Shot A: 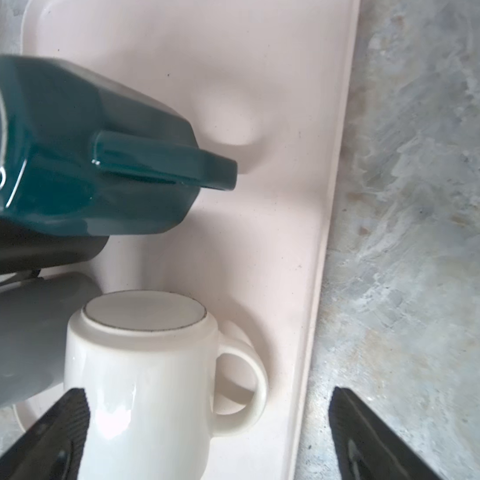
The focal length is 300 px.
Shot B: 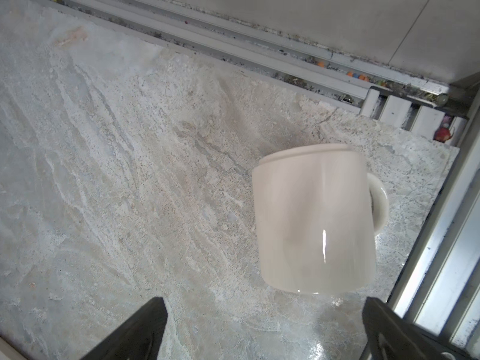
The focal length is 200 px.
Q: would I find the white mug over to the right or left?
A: right
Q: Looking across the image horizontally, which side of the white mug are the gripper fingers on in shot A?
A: right
